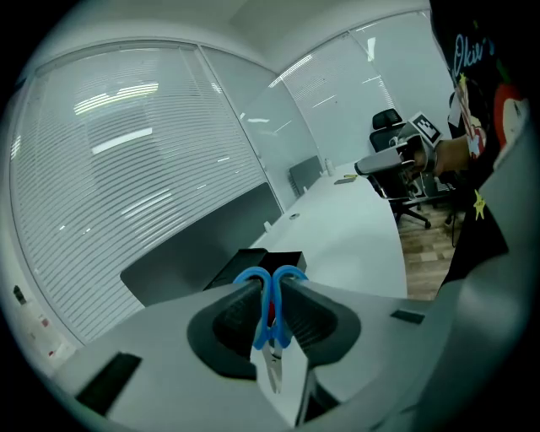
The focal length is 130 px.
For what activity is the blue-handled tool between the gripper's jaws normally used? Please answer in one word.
Cutting

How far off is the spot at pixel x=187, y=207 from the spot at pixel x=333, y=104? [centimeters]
About 187.9 cm

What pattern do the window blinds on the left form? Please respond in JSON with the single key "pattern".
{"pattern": "horizontal stripes"}

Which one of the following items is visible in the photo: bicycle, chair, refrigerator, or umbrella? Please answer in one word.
Chair

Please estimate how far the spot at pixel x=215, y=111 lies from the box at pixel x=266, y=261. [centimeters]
About 82.4 cm

